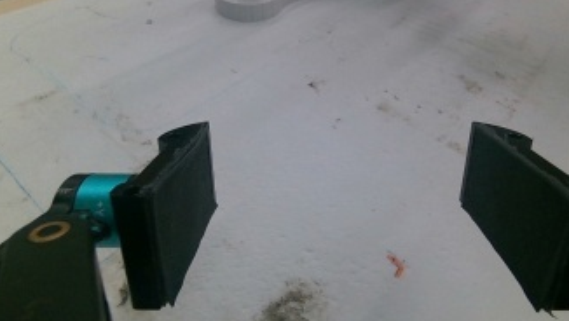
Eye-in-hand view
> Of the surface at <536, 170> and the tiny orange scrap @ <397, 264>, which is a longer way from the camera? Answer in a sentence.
Depth comparison of the surface at <536, 170> and the tiny orange scrap @ <397, 264>: the farther is the tiny orange scrap @ <397, 264>.
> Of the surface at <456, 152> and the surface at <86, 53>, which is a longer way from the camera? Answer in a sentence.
Depth comparison of the surface at <456, 152> and the surface at <86, 53>: the farther is the surface at <86, 53>.
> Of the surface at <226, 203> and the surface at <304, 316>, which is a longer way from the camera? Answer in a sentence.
Depth comparison of the surface at <226, 203> and the surface at <304, 316>: the farther is the surface at <226, 203>.
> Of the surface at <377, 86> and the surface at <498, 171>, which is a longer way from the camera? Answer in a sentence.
Depth comparison of the surface at <377, 86> and the surface at <498, 171>: the farther is the surface at <377, 86>.
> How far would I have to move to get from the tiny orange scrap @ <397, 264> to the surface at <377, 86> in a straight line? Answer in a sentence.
The actual distance between the tiny orange scrap @ <397, 264> and the surface at <377, 86> is close to 13.7 centimetres.
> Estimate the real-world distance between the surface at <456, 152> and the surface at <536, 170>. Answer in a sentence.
The surface at <456, 152> and the surface at <536, 170> sit about 15.3 centimetres from each other.
